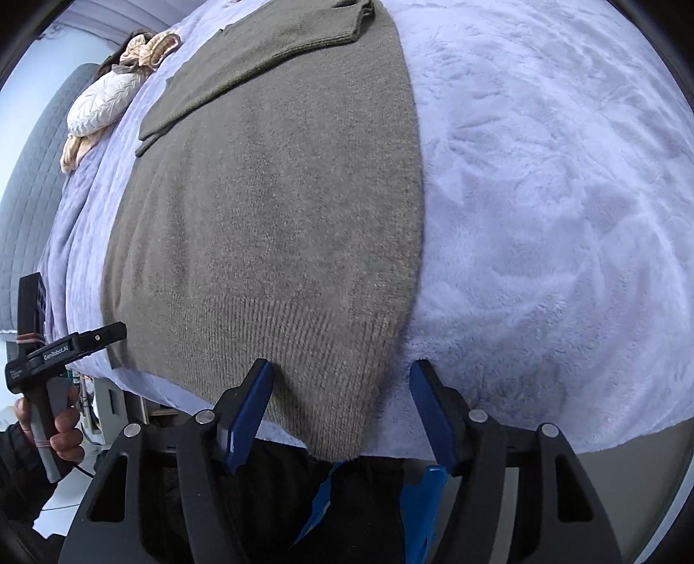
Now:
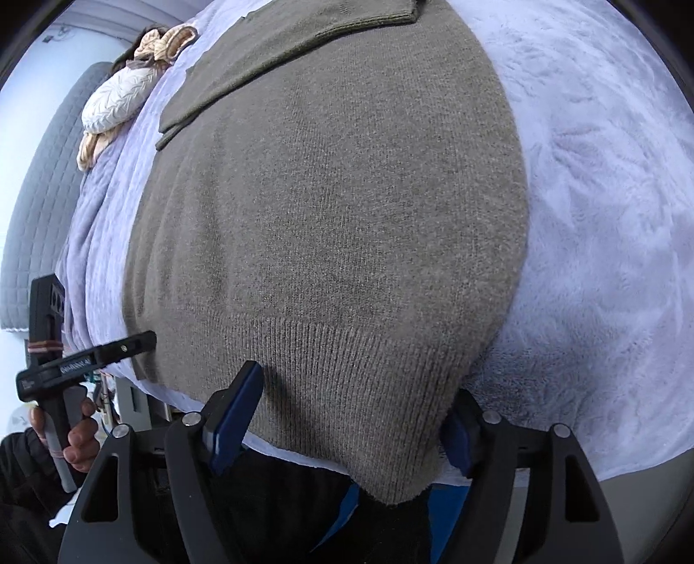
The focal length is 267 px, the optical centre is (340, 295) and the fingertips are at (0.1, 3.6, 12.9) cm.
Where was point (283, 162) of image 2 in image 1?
[234, 170]
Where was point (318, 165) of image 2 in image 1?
[259, 173]
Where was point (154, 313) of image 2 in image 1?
[128, 302]
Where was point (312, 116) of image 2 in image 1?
[261, 131]
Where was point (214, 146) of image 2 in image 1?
[184, 156]
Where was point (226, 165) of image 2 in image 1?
[192, 173]
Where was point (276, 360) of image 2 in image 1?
[218, 331]
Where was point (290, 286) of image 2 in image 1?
[229, 268]
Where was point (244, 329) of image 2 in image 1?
[199, 306]
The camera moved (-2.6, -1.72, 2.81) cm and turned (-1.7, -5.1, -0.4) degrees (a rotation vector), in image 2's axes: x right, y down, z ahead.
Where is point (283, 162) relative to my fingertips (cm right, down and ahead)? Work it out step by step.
Match in image 1: (234, 170)
Lens distortion: too large to triangulate
Depth ≈ 14.1 cm
Right of the camera ≈ -3.4 cm
Down from the camera ≈ -7.9 cm
Offset = (right, down, depth) - fingertips = (-3.4, -7.9, 14.1) - (0.1, 3.6, 12.9) = (-3.5, -11.5, 1.2) cm
Would closing now pinch that exact spot? no
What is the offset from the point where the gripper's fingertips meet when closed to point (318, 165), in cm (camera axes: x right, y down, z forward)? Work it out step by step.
Match in image 1: (259, 173)
Lens distortion: too large to triangulate
Depth ≈ 12.8 cm
Right of the camera ≈ -1.2 cm
Down from the camera ≈ -6.8 cm
Offset = (right, down, depth) - fingertips = (-1.2, -6.8, 12.8) - (0.1, 3.6, 12.9) = (-1.3, -10.4, -0.1) cm
Would closing now pinch that exact spot? no
